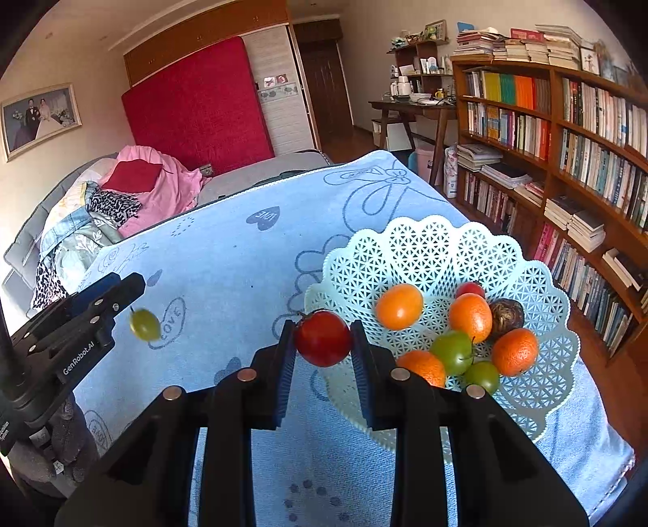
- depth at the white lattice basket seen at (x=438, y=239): 22.9 cm
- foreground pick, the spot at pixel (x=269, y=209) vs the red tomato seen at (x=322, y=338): the red tomato seen at (x=322, y=338)
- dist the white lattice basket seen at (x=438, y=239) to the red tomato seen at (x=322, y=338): 17.7 cm
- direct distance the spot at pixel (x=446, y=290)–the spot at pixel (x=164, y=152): 347.1 cm
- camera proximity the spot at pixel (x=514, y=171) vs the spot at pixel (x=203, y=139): the spot at pixel (x=514, y=171)
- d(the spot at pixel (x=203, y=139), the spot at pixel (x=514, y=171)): 313.2 cm
